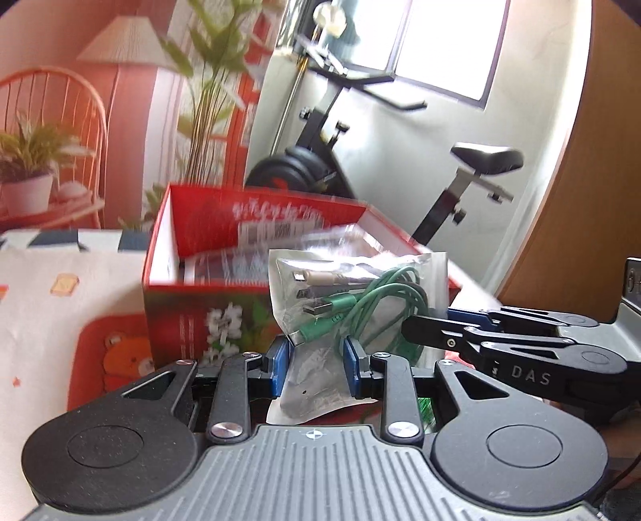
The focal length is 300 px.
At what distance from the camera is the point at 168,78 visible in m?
0.59

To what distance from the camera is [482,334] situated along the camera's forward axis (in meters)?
0.15

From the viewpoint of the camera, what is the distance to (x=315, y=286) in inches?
6.33

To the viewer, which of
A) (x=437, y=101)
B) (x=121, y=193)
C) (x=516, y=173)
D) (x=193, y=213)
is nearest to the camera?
(x=193, y=213)

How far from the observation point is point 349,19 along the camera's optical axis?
1243mm

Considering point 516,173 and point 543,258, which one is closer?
point 543,258

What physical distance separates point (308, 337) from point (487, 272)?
4.004 ft

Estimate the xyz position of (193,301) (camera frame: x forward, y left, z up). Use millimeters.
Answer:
(199, 85, -21)

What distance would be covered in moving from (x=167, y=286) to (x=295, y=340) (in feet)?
0.32

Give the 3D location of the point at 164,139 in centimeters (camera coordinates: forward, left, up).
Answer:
(68.7, 40.9, 35.8)

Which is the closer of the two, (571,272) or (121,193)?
(571,272)

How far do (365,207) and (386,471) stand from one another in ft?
1.50

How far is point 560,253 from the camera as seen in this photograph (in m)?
0.49

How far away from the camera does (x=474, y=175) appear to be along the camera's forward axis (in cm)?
82.3

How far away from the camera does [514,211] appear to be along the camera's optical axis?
0.98 metres

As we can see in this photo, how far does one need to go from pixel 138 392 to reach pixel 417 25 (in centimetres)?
170.8

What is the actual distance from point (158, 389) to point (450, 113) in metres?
1.31

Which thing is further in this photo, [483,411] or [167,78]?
[167,78]

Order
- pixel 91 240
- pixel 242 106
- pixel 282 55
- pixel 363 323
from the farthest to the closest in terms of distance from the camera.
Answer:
pixel 282 55, pixel 242 106, pixel 91 240, pixel 363 323

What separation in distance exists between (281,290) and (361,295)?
0.05 meters

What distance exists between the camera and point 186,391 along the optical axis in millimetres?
79

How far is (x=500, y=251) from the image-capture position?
104.8 cm

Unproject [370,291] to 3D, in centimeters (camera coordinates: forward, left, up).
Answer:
(16.9, -3.2, -1.2)
